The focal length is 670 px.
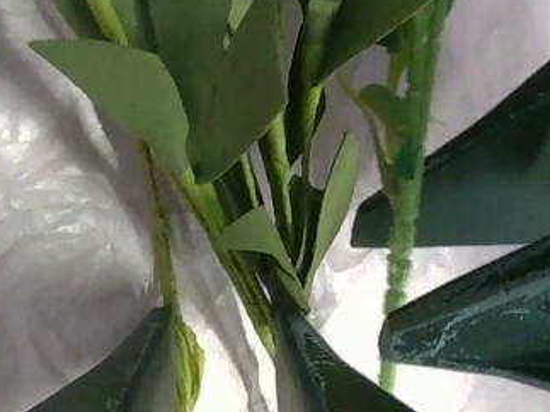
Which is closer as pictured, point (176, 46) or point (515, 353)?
point (176, 46)

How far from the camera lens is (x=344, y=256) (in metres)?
0.203

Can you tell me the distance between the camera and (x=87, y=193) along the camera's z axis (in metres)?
0.133

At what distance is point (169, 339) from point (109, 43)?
60 millimetres

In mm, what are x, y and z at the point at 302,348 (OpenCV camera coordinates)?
(5, 24, 115)

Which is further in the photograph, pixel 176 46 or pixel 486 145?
pixel 486 145

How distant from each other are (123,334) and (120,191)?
0.031 metres

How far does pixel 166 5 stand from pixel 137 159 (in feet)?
0.124

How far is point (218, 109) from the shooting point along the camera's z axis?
4.67 inches

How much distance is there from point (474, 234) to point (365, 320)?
0.048 meters

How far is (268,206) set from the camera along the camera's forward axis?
0.146 meters

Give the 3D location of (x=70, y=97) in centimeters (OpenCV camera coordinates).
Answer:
(-4.0, -2.1, 12.8)

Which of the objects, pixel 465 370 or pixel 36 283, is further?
pixel 465 370

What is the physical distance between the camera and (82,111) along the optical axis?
0.429 ft

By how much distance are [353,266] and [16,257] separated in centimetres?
11.2

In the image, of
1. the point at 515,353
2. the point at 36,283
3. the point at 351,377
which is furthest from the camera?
the point at 515,353

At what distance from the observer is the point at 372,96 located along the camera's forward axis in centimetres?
15.6

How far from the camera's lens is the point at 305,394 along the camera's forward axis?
0.312ft

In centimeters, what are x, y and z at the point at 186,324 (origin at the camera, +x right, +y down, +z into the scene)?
(-2.1, 2.8, 15.6)

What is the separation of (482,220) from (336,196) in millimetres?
49

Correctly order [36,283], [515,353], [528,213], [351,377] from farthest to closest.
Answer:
[528,213]
[515,353]
[36,283]
[351,377]

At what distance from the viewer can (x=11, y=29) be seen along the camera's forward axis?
4.60 inches

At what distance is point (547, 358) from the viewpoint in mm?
149
